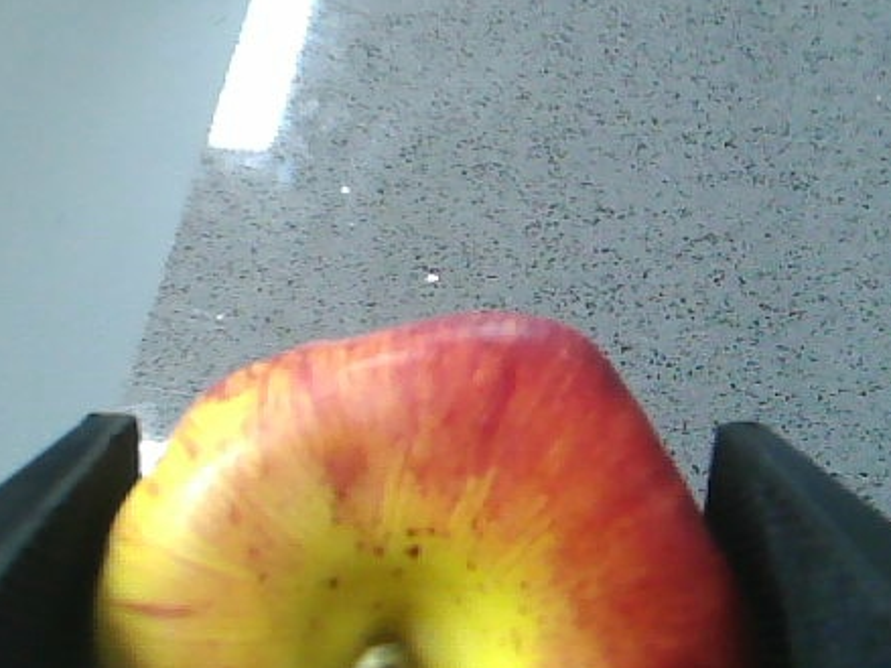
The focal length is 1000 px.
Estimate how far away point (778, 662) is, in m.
0.093
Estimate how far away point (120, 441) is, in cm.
11.2
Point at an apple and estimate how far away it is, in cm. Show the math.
Position in the image: (415, 541)
Edges: (110, 536), (709, 536)
Size in the image = 709 - 110 = 599 px
True size ≈ 6.0 cm
Depth = focal length · true size / size in the image = 1000 · 6.0 / 599 = 10.0 cm
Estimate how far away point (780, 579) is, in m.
0.094
